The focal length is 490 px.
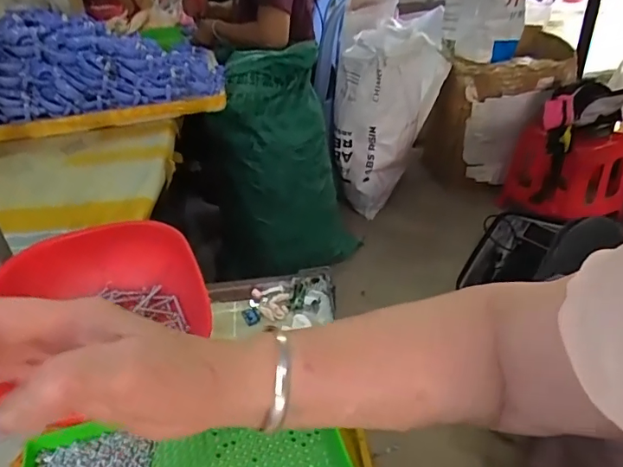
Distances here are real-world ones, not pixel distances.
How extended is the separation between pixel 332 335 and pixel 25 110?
1023 mm

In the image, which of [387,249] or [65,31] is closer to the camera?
[65,31]

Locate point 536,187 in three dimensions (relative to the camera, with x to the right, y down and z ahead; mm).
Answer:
(921, -190, 2016)

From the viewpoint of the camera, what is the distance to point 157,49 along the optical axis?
1130 mm

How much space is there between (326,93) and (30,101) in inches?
37.61

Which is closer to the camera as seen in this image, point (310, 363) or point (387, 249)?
point (310, 363)

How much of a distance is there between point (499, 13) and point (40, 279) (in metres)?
1.667

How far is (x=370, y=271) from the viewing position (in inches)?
67.14

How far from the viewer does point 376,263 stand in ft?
5.822

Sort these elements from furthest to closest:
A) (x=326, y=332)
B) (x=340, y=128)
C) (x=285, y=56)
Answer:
(x=340, y=128) > (x=285, y=56) > (x=326, y=332)

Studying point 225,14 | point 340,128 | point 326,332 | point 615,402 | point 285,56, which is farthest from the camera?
point 340,128

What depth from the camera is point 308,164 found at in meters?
1.418

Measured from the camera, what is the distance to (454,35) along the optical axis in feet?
5.752

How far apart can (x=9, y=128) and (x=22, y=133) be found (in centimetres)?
2.5

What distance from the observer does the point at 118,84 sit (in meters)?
1.077

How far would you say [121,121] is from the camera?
109.3 centimetres

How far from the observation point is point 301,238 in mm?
1586

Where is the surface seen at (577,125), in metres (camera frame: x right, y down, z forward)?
(0.846, -0.342, 1.563)

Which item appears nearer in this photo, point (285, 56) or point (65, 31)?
point (65, 31)

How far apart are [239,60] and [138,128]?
36.8cm

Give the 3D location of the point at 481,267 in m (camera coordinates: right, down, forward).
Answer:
(0.555, 0.112, 1.606)

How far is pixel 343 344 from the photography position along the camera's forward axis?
0.309m

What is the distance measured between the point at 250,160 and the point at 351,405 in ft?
3.814
